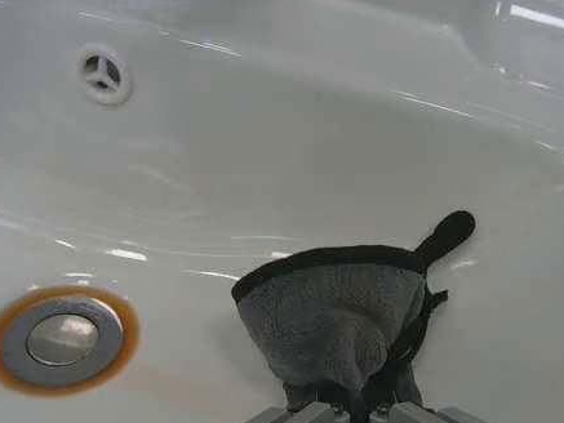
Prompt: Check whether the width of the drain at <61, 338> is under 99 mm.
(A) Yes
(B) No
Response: A

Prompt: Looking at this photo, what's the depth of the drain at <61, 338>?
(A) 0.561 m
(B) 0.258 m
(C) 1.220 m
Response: B

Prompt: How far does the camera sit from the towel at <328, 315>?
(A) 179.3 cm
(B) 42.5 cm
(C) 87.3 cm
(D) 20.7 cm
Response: D

